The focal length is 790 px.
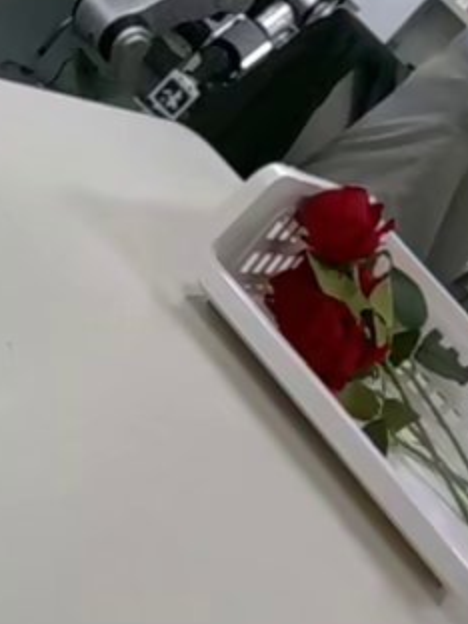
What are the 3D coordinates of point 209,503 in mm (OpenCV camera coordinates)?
(-14, 109, 443)

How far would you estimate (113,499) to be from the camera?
0.391m

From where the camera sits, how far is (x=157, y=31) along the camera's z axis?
205.7 centimetres

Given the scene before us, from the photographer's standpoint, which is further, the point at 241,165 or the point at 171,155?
the point at 241,165

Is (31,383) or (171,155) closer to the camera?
(31,383)

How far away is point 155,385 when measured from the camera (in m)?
0.497

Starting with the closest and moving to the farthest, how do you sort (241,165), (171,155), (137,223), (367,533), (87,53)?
(367,533)
(137,223)
(171,155)
(241,165)
(87,53)

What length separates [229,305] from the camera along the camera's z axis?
602 mm

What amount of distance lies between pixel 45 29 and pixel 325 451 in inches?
133.77

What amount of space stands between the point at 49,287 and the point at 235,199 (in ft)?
0.591

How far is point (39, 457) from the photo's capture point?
0.378 m

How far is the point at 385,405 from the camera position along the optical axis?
63.1 centimetres

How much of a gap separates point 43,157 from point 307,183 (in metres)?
0.211

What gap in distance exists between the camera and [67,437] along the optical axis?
15.86 inches

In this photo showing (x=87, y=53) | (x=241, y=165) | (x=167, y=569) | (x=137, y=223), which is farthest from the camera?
(x=87, y=53)

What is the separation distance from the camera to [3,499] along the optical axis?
34.3cm

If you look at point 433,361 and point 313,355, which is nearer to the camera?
point 313,355

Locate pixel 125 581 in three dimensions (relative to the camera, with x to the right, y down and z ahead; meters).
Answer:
(-0.049, 0.122, 0.353)

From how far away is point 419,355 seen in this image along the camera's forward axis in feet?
2.549

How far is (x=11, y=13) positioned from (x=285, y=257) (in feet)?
10.251

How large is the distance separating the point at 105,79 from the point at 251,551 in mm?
1899

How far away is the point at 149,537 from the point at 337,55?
1.048 meters

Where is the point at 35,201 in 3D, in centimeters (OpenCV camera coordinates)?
(-13.8, -7.7, 57.1)
